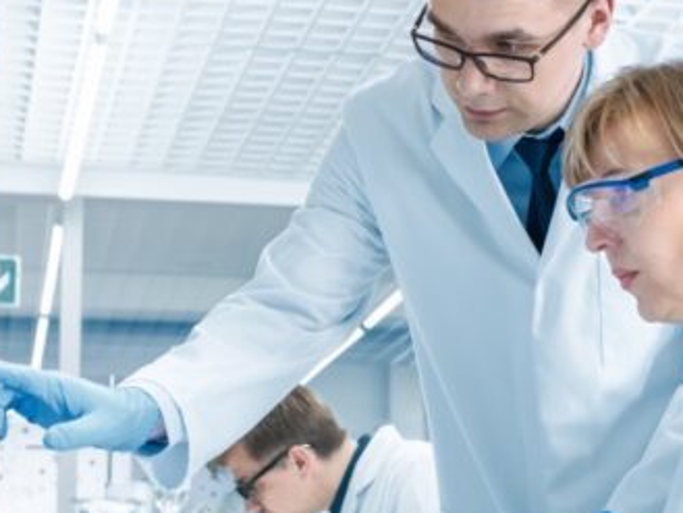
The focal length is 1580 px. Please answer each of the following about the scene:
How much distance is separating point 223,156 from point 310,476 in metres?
2.50

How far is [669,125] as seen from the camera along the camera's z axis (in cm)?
161

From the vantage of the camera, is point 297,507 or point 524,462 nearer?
point 524,462

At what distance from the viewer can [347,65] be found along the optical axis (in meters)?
5.18

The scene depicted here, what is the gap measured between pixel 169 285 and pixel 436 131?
5.62 m

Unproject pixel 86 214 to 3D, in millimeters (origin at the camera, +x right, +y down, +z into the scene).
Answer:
(-1069, -173, 6619)

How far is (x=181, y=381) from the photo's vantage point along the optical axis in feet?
6.60

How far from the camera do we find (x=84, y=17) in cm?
478

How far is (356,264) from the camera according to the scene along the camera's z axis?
230 cm

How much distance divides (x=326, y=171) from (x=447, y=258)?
278mm

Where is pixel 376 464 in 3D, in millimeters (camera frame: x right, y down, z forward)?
(86, 504, 3811)

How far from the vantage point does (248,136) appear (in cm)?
585

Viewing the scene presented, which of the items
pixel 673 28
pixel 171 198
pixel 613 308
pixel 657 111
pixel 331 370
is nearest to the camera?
pixel 657 111

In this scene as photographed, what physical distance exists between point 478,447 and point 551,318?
23 cm

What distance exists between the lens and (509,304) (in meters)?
2.06

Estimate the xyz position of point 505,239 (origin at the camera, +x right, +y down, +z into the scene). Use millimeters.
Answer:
(216, -22, 2074)

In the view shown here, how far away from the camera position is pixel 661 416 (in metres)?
2.02

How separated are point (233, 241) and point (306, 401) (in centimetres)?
336

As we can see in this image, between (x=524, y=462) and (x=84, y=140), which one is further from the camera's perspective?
(x=84, y=140)

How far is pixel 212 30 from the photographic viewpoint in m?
4.85

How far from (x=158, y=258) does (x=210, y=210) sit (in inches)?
33.5

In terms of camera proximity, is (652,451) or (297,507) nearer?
(652,451)

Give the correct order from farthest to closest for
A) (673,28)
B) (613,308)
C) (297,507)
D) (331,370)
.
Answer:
(331,370) → (673,28) → (297,507) → (613,308)
